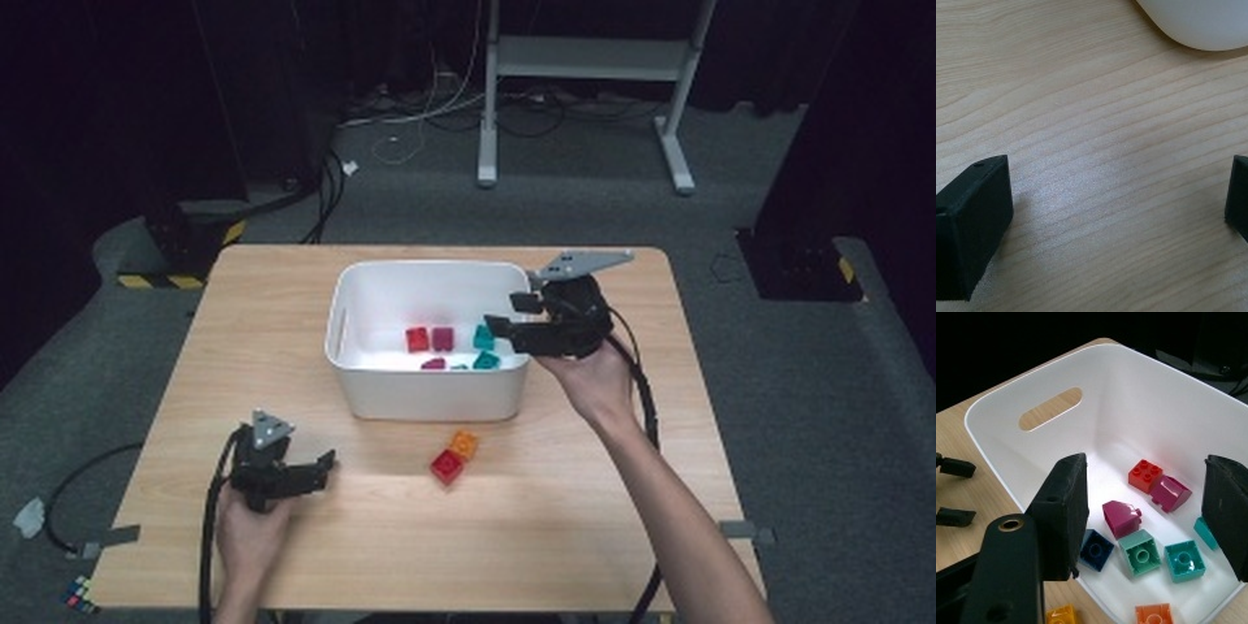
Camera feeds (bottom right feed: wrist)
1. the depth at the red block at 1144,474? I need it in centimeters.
34.2 centimeters
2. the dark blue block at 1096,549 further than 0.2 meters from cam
yes
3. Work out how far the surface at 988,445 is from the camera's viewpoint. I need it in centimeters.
28.5 centimeters
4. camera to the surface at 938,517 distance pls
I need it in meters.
0.333 meters
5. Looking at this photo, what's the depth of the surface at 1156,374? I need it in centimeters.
28.3 centimeters
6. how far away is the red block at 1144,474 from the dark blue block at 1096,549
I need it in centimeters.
10.8 centimeters
